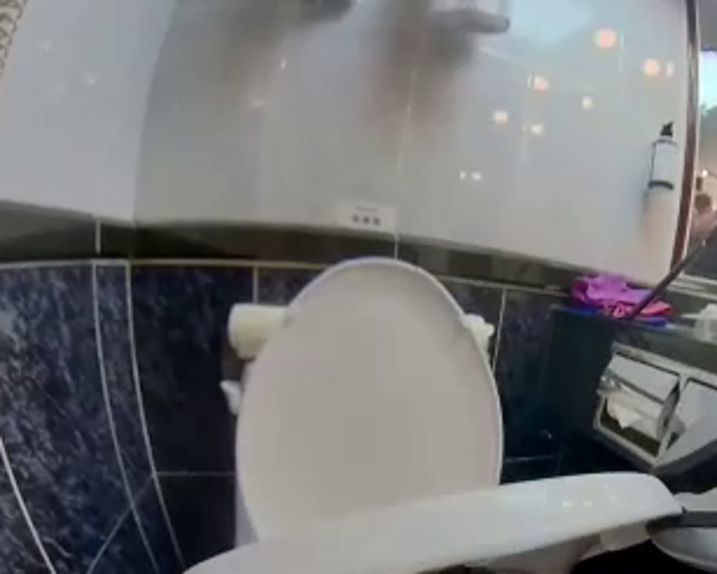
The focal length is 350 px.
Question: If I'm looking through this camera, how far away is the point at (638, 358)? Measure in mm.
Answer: Around 427mm

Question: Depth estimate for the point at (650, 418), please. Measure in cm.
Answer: Around 37.3cm

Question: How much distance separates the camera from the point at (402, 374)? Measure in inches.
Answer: Around 17.7in

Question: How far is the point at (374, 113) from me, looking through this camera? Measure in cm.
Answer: Around 63.8cm

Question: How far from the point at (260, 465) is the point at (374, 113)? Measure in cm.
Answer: Around 58.7cm

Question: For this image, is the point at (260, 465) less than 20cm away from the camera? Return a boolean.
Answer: False

